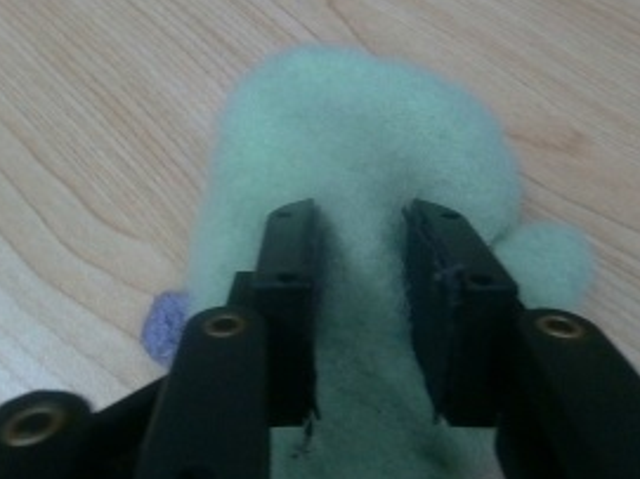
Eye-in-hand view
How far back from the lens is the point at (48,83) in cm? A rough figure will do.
14

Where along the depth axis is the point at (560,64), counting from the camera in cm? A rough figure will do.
14

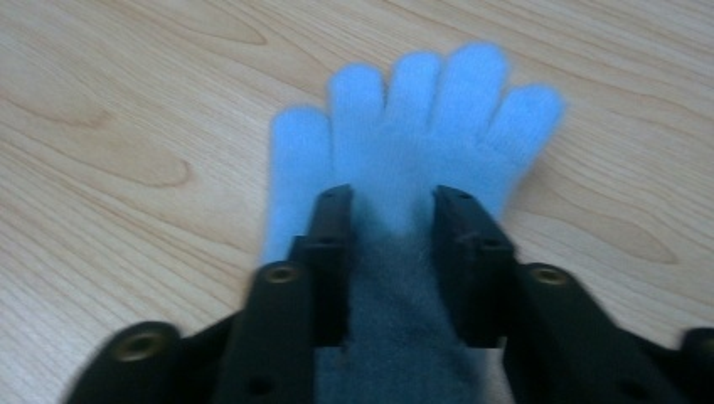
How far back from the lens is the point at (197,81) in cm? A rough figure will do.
14

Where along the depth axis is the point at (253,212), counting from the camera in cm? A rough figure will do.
12

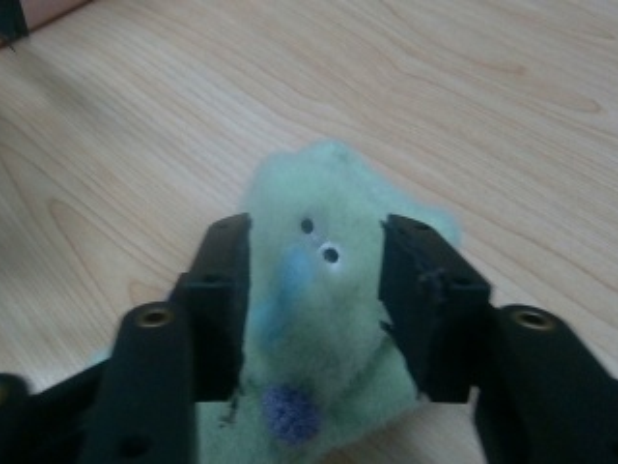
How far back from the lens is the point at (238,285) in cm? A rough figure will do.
8

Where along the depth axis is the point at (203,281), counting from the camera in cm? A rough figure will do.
7

